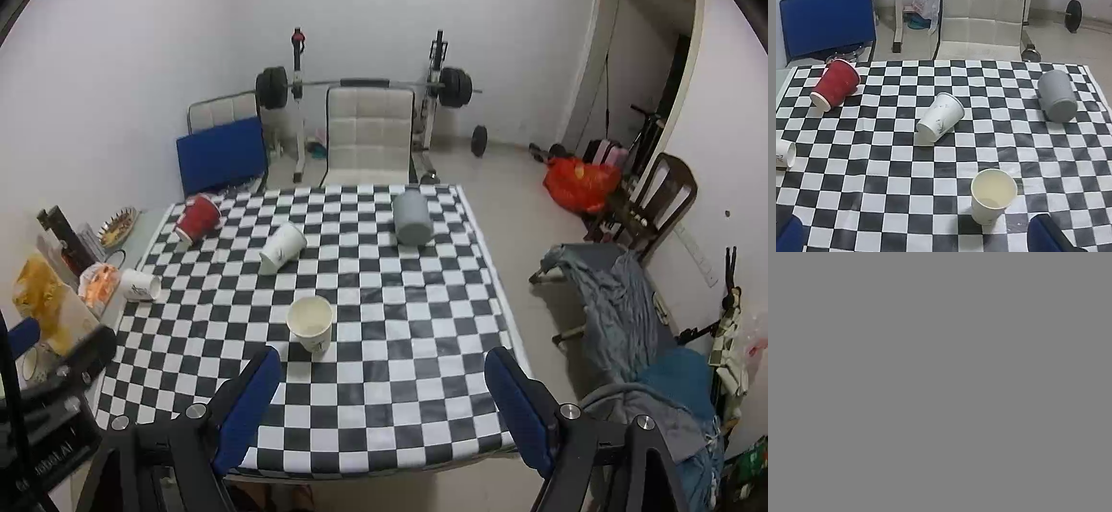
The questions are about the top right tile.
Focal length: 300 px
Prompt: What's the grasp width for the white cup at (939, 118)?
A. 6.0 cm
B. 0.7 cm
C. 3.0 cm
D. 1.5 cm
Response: A.

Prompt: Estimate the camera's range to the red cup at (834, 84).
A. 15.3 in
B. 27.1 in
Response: B.

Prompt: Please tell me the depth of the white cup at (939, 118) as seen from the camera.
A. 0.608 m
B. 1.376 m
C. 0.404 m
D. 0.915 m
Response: A.

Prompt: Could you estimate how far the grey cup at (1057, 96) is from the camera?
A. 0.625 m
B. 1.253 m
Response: A.

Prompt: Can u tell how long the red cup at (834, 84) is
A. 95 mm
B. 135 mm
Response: B.

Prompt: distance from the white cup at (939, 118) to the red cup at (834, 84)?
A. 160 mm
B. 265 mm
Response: B.

